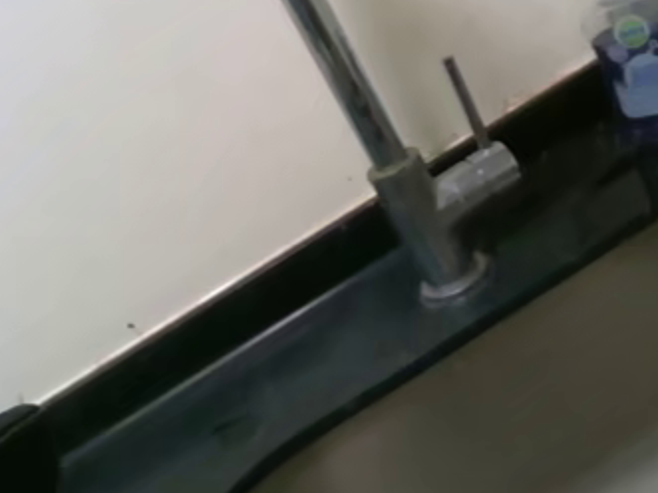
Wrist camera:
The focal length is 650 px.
The distance separating the faucet near (342, 72) from the fingertips is 0.329 m.
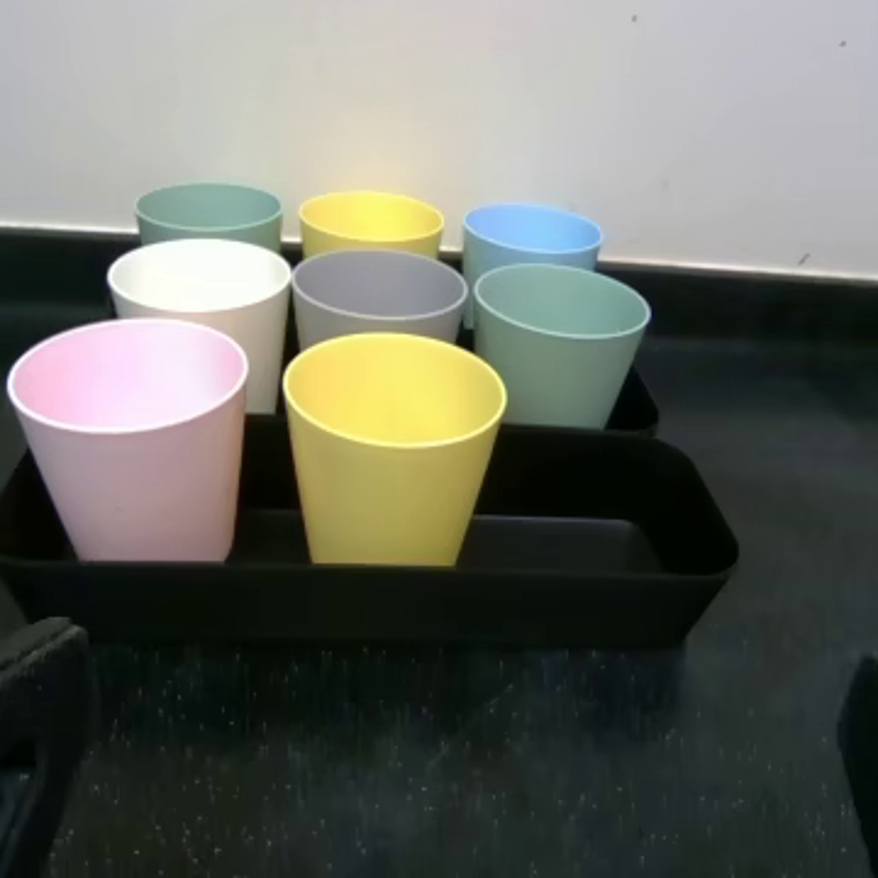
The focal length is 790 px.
The distance separating the tray near (398, 598) from the fingertips is 0.174 m.
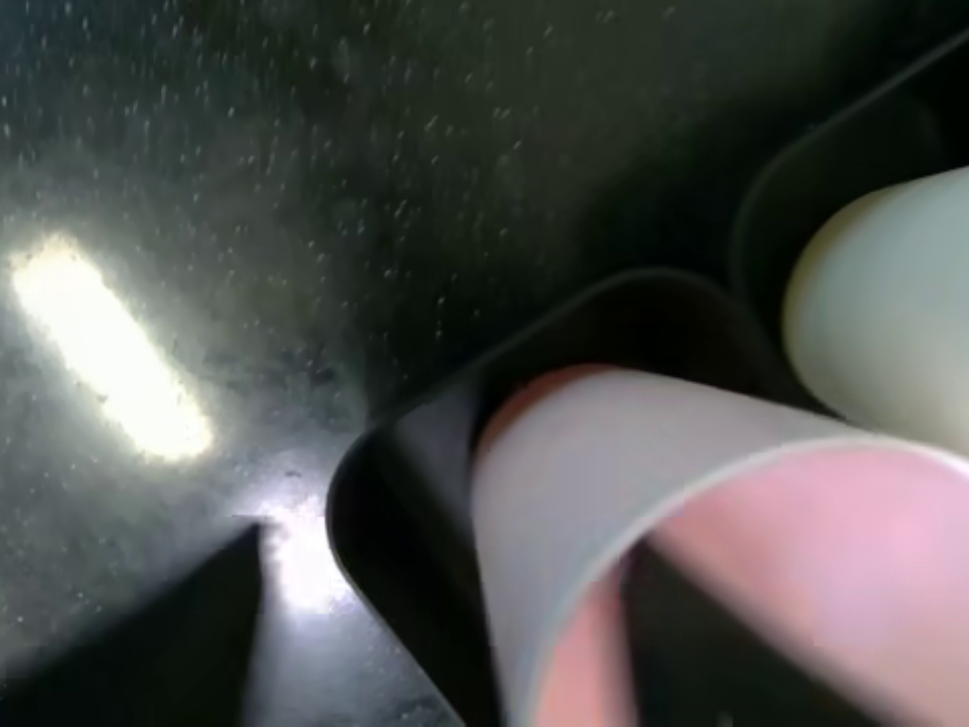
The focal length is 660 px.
The distance separating the pale cup near (951, 285) from the fingertips is 0.100 m.
